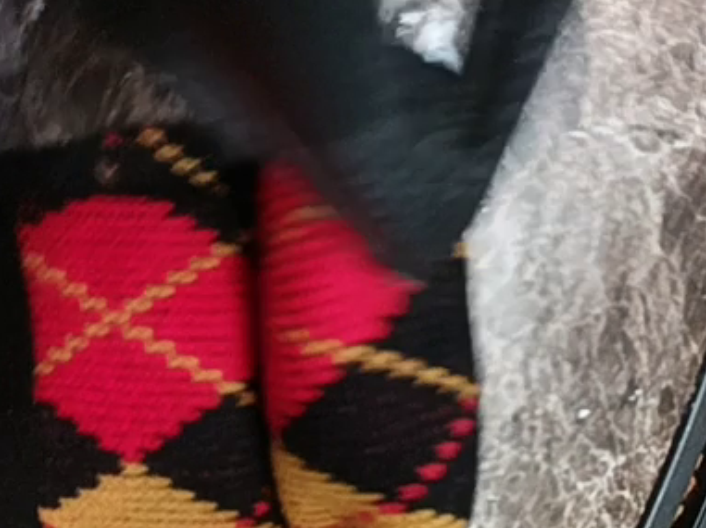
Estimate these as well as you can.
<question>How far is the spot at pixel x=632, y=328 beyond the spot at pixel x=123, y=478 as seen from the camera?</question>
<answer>About 1.6 inches.</answer>
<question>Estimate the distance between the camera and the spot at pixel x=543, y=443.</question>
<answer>About 4.6 inches.</answer>
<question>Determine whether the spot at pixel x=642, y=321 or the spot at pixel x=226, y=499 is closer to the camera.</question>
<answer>The spot at pixel x=226, y=499.</answer>
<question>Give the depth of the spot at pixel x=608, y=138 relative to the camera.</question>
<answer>About 4.6 inches.</answer>
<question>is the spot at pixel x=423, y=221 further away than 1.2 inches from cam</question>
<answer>Yes.</answer>
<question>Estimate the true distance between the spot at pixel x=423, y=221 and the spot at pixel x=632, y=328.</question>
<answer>About 3.1 inches.</answer>
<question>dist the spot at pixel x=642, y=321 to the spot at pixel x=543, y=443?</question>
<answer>About 1.3 inches.</answer>
